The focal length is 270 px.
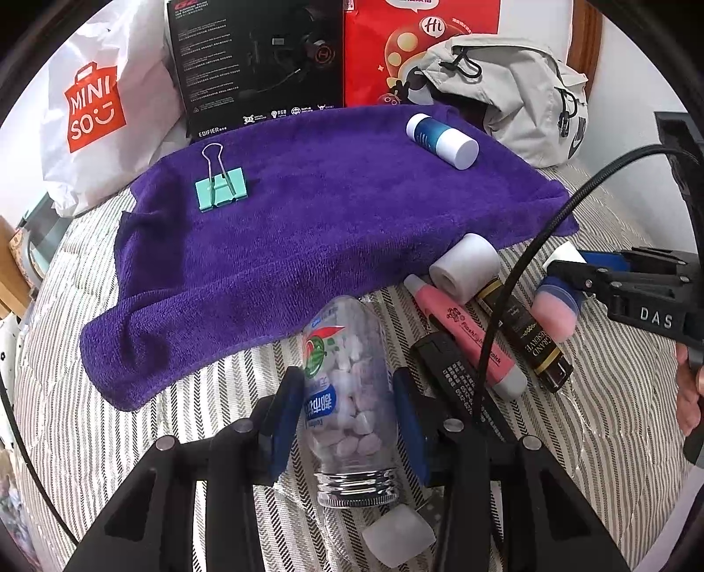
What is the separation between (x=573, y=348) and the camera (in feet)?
0.422

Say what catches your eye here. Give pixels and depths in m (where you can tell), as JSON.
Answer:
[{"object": "clear candy bottle", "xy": [347, 374]}, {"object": "teal binder clip", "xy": [221, 188], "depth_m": 0.186}, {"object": "blue-and-white bottle", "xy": [442, 140], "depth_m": 0.209}, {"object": "striped bedsheet", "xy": [616, 417]}]

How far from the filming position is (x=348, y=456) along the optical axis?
8.3cm

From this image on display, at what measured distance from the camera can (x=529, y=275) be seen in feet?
0.527

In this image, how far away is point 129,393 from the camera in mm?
103

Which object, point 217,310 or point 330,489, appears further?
point 217,310

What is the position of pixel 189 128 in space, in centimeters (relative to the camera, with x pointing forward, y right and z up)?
(25.5, -21.0, 23.5)

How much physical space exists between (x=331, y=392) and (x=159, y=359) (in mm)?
94

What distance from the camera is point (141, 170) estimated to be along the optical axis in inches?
9.18

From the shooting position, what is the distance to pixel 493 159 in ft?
0.714

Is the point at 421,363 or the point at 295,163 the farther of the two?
the point at 295,163

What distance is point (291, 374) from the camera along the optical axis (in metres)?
0.104

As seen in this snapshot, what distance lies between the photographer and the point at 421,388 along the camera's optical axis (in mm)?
120

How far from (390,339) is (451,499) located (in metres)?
0.094

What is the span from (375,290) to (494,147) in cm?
21.3

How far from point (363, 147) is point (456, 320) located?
0.206 meters

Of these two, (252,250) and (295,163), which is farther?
(295,163)

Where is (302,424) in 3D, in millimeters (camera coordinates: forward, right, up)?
(113, -21, -54)
